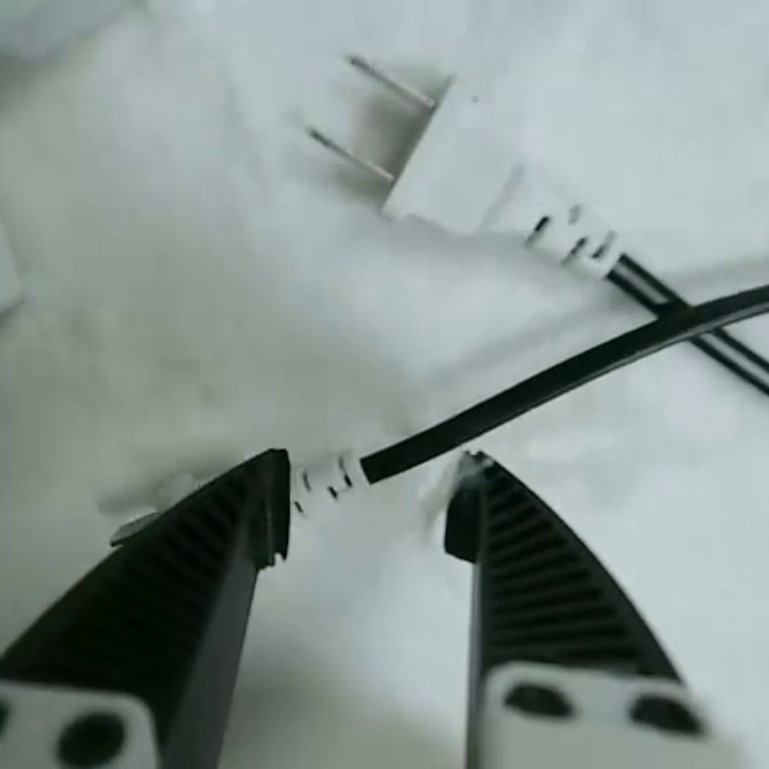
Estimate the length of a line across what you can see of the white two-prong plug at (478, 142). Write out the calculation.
Actual size ≈ 2.3 cm
Endpoints: (453, 231), (493, 95)
Size in pixels = √((493 − 453)² + (231 − 95)²) = 142 px
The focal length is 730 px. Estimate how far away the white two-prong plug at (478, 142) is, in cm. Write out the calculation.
Distance from the camera = focal length × actual size ÷ size in pixels = 730 × 2.3 ÷ 142 = 11.8 cm
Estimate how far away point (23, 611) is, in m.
0.164
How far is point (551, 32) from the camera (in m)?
0.117
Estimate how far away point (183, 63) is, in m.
0.123
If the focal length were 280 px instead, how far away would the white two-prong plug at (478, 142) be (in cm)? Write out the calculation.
Distance from the camera = focal length × actual size ÷ size in pixels = 280 × 2.3 ÷ 142 = 4.5 cm
